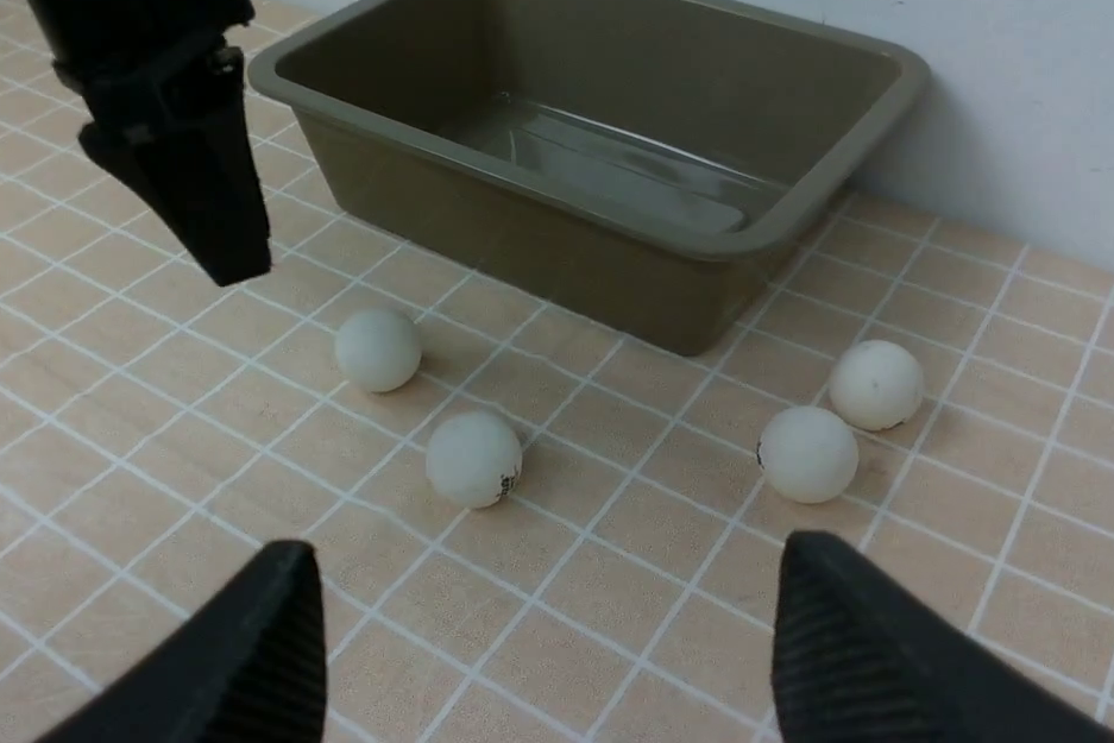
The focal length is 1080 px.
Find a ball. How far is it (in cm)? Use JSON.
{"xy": [805, 449], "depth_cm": 43.0}
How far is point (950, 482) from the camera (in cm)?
46.0
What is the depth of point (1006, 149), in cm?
57.2
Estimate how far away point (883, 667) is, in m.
0.088
